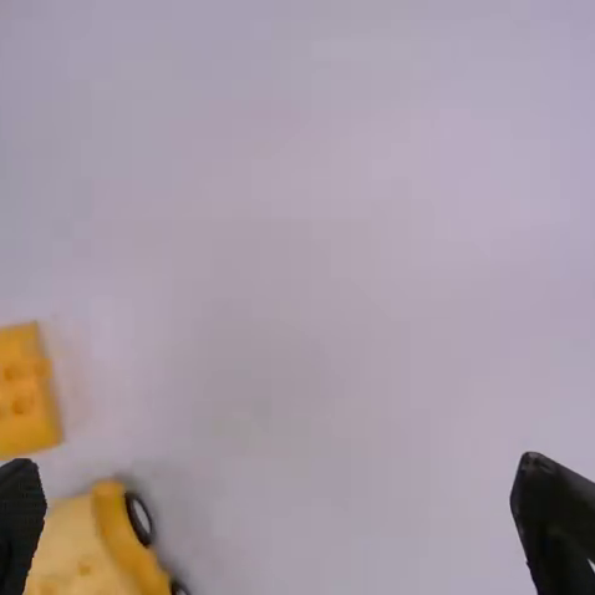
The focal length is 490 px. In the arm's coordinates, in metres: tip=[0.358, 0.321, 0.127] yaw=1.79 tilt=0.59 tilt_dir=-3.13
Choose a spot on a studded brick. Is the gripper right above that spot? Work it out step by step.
Studded brick: at (11, 391)
Where the gripper would land: (235, 409)
Offset right in the image: about -0.102 m
Offset up in the image: about 0.011 m
Image right, in the arm's axes = (cos(yaw), sin(yaw)) = (cos(1.79), sin(1.79)) = (-0.217, 0.976)
Image up, in the arm's axes = (-sin(yaw), cos(yaw)) = (-0.976, -0.217)
Move = offset right * image right + offset up * image up = -0.102 * (-0.217, 0.976) + 0.011 * (-0.976, -0.217) = (0.011, -0.102) m
Target = tip + move = (0.358, 0.321) + (0.011, -0.102) = (0.369, 0.219) m
Length of the move = sqrt(0.011^2 + (-0.102)^2) = 0.103 m
Lined up (within 0.02 m)? 0.103 >= 0.02, so no
